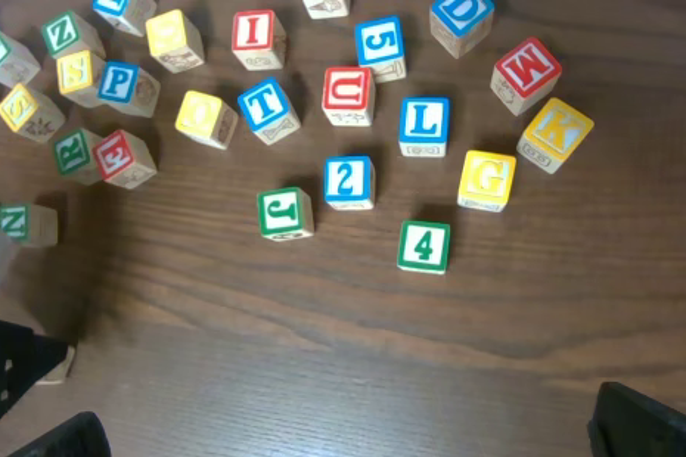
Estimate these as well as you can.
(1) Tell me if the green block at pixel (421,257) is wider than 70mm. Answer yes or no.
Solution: No
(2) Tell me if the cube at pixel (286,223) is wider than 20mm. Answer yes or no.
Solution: Yes
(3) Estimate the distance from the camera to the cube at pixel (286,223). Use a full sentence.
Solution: The camera sees the cube at pixel (286,223) at a depth of 322mm.
